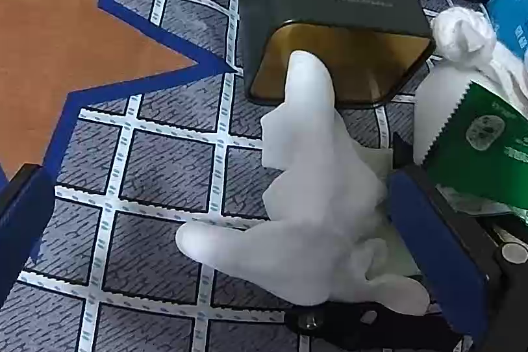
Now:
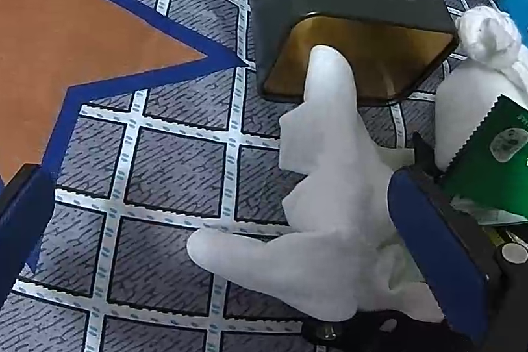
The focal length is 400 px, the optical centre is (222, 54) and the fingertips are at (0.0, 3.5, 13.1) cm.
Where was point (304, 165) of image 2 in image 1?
[282, 162]
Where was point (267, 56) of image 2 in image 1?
[253, 62]
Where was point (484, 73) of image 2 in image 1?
[460, 72]
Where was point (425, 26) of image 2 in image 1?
[402, 30]
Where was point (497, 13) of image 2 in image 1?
[473, 15]
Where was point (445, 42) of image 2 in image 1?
[423, 46]
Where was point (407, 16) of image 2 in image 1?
[385, 22]
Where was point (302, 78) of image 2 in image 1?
[283, 82]
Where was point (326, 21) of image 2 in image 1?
[307, 28]
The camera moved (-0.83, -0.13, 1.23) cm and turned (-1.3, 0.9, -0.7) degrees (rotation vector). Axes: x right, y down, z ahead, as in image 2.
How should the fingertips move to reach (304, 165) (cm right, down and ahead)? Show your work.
Same point in image 1: (282, 162)
Lens distortion: small
With the camera's turn undone = (282, 162) rotated by (1.3, -0.9, 0.7) degrees = (274, 153)
Shift in x = 274 - 304 = -30 px
Pixels from centre = 274 - 222 = 52 px
Depth = (focal length * move right - pixels from centre * move ahead) / shift = (400 * (-0.83) - 52 * 1.23) / (-30) = (-332 - 63.96) / (-30) = -395.96 / (-30) = 13.2 cm
Right of the camera ≈ 2.8 cm
Down from the camera ≈ 3.8 cm
From the fingertips = (right, down, depth) - fingertips = (2.8, 3.8, 13.2) - (0.0, 3.5, 13.1) = (2.8, 0.3, 0.1) cm
Is that point where the fingertips would close? maybe
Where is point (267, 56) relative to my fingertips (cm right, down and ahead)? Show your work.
Same point in image 1: (253, 62)
Lens distortion: small
With the camera's turn undone = (253, 62) rotated by (1.3, -0.9, 0.7) degrees = (247, 53)
Shift in x = 247 - 267 = -20 px
Pixels from centre = 247 - 222 = 25 px
Depth = (focal length * move right - pixels from centre * move ahead) / shift = (400 * (-0.83) - 25 * 1.23) / (-20) = (-332 - 30.75) / (-20) = -362.75 / (-20) = 18.1 cm
Right of the camera = (x - centre x) * depth / focal length = (267 - 222) * 18.1 / 400 = 2.0 cm
Down from the camera = (y - centre y) * depth / focal length = (56 - 54) * 18.1 / 400 = 0.1 cm
From the fingertips = (right, down, depth) - fingertips = (2.0, 0.1, 18.1) - (0.0, 3.5, 13.1) = (2.0, -3.4, 5.0) cm
Is that point where the fingertips would close? no
